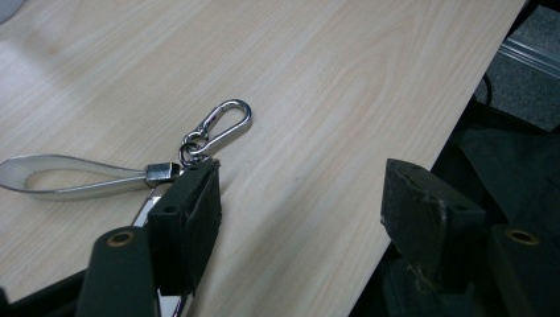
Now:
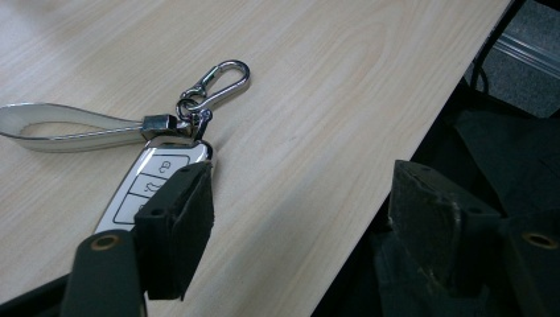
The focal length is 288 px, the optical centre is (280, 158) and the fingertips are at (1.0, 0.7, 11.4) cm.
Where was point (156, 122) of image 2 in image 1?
[159, 171]
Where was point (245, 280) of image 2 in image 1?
out of view
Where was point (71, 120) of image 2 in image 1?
[75, 167]
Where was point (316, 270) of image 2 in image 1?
out of view
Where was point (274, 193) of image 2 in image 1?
[278, 238]
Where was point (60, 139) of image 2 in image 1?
[64, 192]
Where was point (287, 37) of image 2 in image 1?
[287, 73]
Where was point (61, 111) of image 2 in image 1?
[65, 160]
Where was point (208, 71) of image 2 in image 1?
[209, 112]
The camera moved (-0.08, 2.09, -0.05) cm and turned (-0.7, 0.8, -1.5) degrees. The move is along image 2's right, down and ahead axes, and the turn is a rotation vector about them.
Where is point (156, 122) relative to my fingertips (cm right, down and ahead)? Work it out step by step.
Match in image 1: (159, 171)
Lens distortion: small
With the camera's turn undone = (159, 171) rotated by (0.7, -0.8, 1.5) degrees = (154, 164)
Parallax in y = 164 − 122 = 42 px
Pixels from centre = 164 − 158 = 6 px
Depth = (focal length × move down − pixels from centre × move ahead) ÷ parallax = (288 × 2.09 − 6 × (-0.05)) ÷ 42 = (601.92 − (-0.3)) ÷ 42 = 602.22 ÷ 42 = 14.3 cm
Right of the camera = (x − centre x) × depth ÷ focal length = (156 − 280) × 14.3 ÷ 288 = -6.2 cm
Down from the camera = (y − centre y) × depth ÷ focal length = (122 − 158) × 14.3 ÷ 288 = -1.8 cm
From the fingertips = (right, down, depth) − fingertips = (-6.2, -1.8, 14.3) − (1.0, 0.7, 11.4) = (-7.2, -2.5, 2.9) cm
Would the fingertips close on that exact spot? no
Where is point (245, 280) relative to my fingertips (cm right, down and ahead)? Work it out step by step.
Match in image 1: out of view, so can't triangulate
Estimated depth ≈ 13.1 cm
Right of the camera = (x − centre x) × depth ÷ focal length = (245 − 280) × 13.1 ÷ 288 = -1.6 cm
Down from the camera = (y − centre y) × depth ÷ focal length = (280 − 158) × 13.1 ÷ 288 = 5.5 cm
From the fingertips = (right, down, depth) − fingertips = (-1.6, 5.5, 13.1) − (1.0, 0.7, 11.4) = (-2.6, 4.8, 1.7) cm
Would the fingertips close on that exact spot? no
